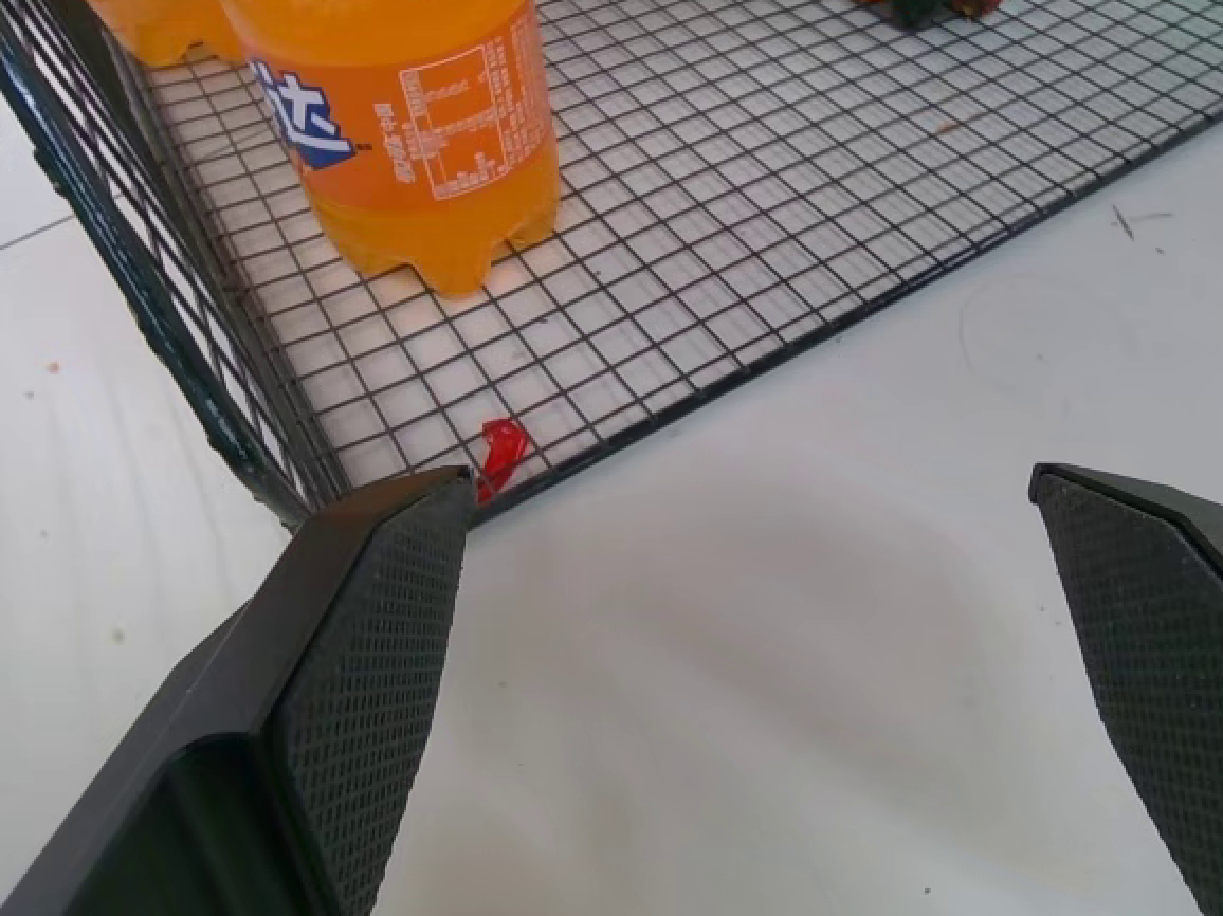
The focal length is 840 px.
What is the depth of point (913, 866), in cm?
13.3
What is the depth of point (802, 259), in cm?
22.1
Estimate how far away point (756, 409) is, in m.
0.193
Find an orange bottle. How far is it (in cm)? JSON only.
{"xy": [384, 15], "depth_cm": 15.9}
